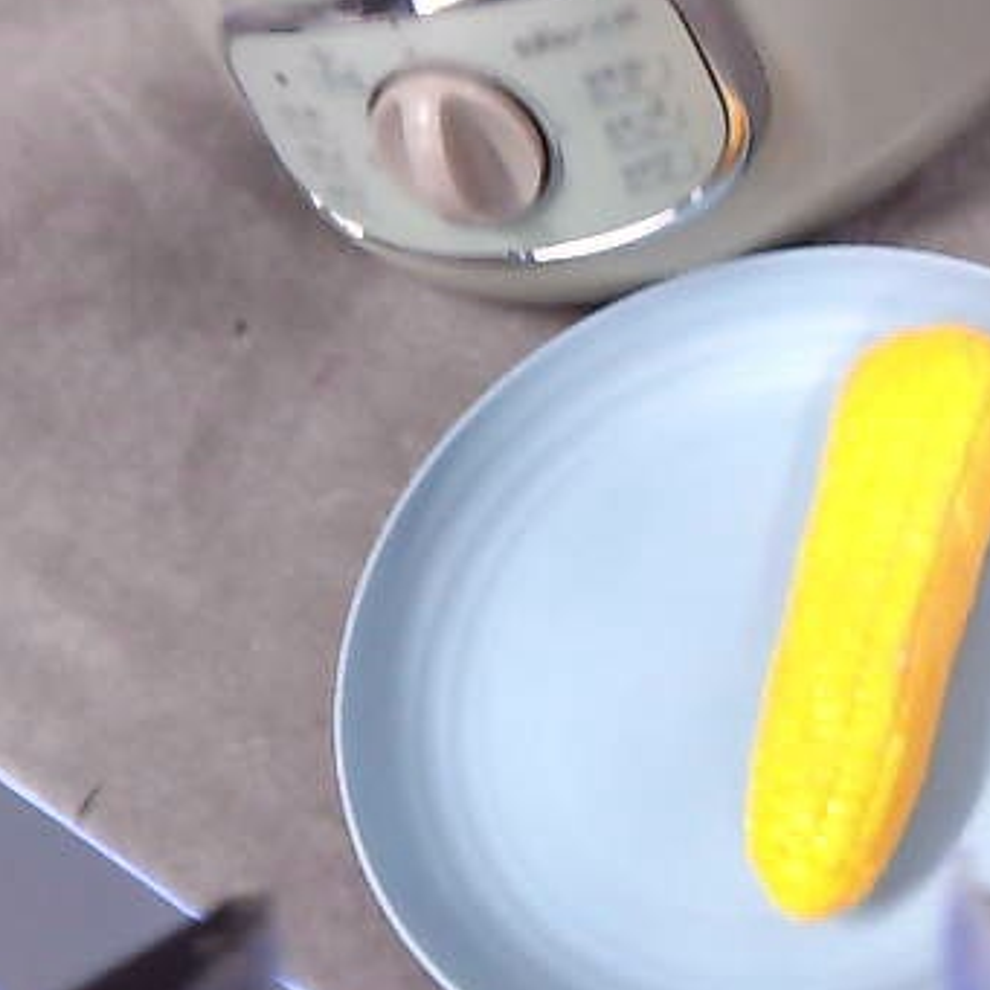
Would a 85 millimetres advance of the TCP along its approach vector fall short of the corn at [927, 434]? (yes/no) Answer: Yes
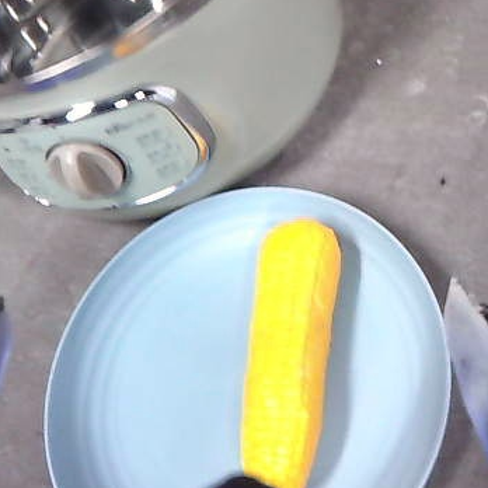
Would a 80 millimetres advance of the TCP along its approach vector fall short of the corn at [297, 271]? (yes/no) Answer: Yes
